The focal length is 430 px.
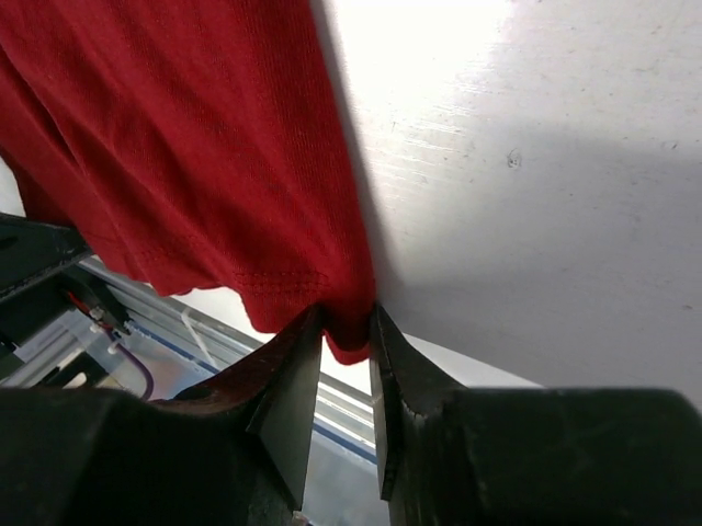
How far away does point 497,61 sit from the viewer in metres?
0.073

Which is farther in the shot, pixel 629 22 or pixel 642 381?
pixel 642 381

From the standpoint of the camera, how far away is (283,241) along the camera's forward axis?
133mm

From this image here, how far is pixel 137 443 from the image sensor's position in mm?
40

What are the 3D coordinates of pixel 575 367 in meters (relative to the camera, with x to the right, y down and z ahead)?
(0.057, 0.028, 0.114)

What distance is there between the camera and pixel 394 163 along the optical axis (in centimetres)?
10.1

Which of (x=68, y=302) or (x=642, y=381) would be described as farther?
(x=68, y=302)

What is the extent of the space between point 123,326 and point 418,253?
1.123 feet

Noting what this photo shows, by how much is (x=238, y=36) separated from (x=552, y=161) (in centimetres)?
6.9

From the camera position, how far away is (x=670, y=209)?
2.91 inches

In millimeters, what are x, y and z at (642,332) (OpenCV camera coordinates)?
(62, 16, 94)

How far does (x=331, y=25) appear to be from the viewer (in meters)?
0.086

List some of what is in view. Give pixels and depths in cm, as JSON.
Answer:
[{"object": "white table", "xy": [439, 44], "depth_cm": 7.7}]

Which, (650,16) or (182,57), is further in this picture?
(182,57)

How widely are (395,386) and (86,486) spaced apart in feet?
0.182

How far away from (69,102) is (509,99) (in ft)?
0.461

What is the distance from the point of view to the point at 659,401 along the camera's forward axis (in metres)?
0.033

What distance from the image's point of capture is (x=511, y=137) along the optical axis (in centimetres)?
8.1
